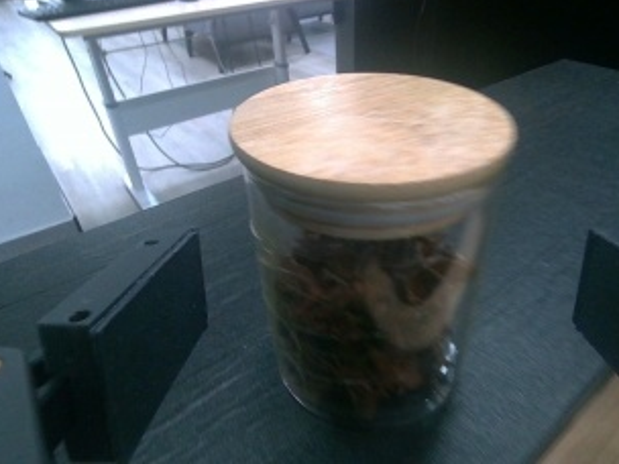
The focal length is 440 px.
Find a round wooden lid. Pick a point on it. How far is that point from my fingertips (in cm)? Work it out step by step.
Where the fingertips would meet: at (392, 245), depth ≈ 11.2 cm
Round wooden lid: at (359, 137), depth ≈ 10.4 cm
Forward = object depth − fingertip depth = 10.4 − 11.2 = -0.8 cm
Right of the fingertips ≈ -0.8 cm
Down from the fingertips ≈ -2.6 cm
Total distance = √(forward² + right² + down²) = √((-0.8)² + (-0.8)² + (-2.6)²) = 2.8 cm
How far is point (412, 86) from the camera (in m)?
0.132
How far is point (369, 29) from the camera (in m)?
1.429
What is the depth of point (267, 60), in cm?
329.1
